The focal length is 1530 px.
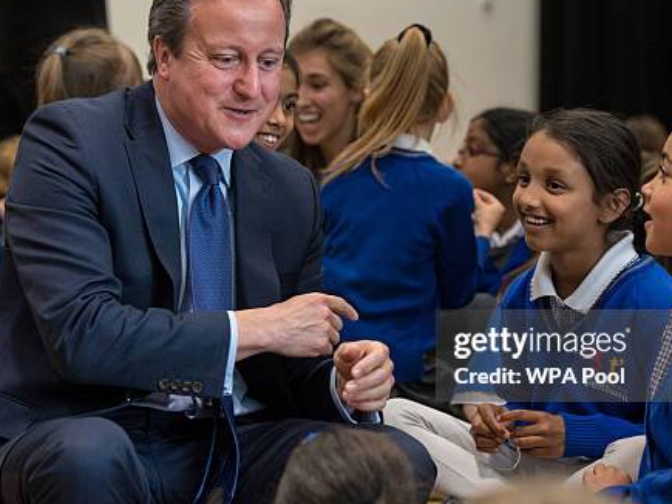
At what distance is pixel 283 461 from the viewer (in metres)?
2.42

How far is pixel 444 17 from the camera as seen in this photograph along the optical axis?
8.19 m

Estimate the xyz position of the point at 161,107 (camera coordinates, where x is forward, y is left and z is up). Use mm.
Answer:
(2566, 292, 242)

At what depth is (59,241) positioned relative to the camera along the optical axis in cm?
234

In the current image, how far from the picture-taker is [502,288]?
4.01m

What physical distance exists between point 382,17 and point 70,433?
570 cm

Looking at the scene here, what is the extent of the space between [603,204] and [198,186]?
0.98 m

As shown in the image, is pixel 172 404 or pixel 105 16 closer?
pixel 172 404

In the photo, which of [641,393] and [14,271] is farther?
[641,393]

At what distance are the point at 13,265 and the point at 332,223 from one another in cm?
147

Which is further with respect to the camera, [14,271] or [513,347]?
[513,347]

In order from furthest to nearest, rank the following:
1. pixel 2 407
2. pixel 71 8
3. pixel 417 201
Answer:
pixel 71 8, pixel 417 201, pixel 2 407

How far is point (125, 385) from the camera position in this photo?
2.32m

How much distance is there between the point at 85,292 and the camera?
230 cm

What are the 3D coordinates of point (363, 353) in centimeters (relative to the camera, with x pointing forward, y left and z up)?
(243, -4, -16)

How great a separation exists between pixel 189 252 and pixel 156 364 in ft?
0.87

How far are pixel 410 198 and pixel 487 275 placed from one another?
73 cm

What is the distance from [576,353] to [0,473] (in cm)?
122

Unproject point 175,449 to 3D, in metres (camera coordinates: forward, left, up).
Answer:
(2.46, 0.26, -0.32)

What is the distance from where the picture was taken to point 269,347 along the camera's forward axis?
234 centimetres

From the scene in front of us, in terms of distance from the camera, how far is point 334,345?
259 cm

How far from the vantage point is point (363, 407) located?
96.9 inches

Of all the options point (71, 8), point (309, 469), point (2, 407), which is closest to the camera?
point (309, 469)
